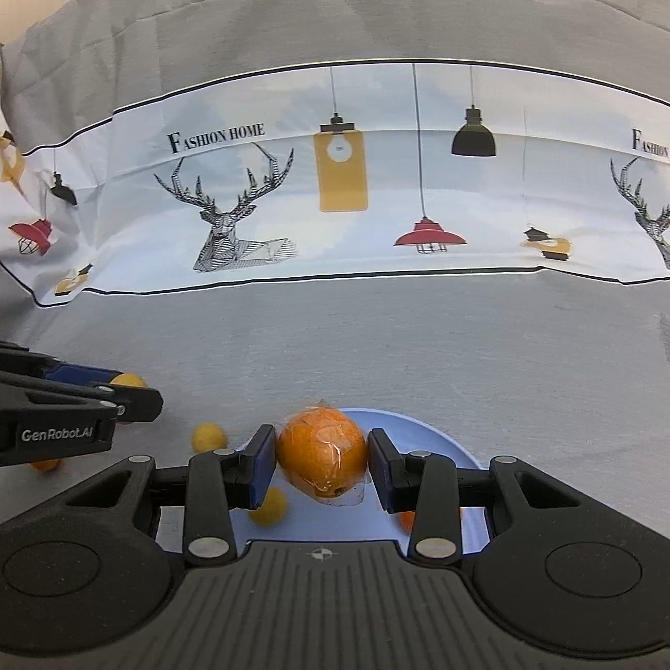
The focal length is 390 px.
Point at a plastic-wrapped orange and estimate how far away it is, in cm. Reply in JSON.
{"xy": [322, 451], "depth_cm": 12.8}
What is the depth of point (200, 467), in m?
0.090
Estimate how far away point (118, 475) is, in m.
0.081
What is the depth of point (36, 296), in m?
0.416
